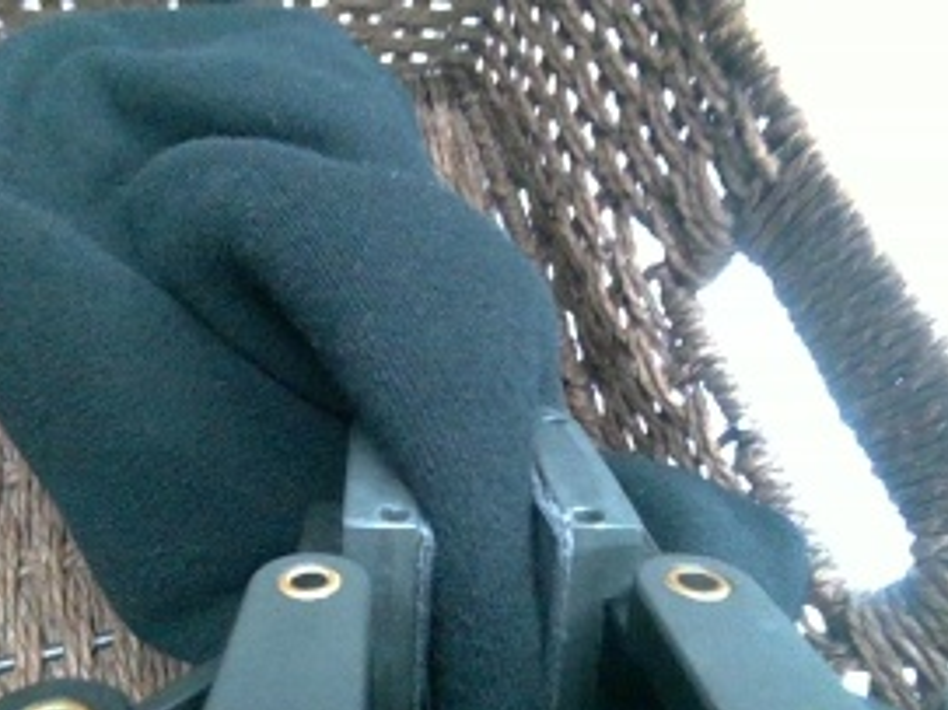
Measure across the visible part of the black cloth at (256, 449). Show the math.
Actual size ≈ 7.9 cm
Endpoints: (88, 558), (533, 273)
Size in pixels = √((533 − 88)² + (558 − 273)²) = 528 px
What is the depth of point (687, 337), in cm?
18.9
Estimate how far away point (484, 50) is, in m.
0.273
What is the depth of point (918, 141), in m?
0.349
